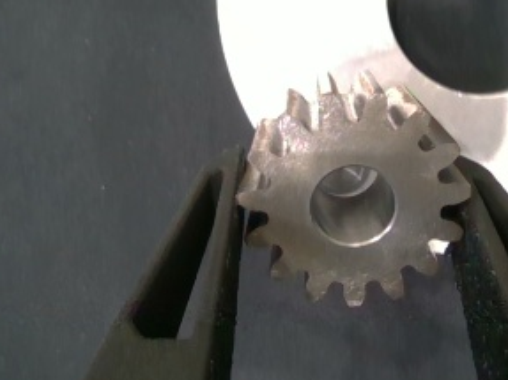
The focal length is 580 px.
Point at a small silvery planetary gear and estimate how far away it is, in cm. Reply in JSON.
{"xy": [349, 223], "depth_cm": 11.0}
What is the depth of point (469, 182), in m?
0.105
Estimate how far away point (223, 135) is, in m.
0.165
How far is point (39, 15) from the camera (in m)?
0.162
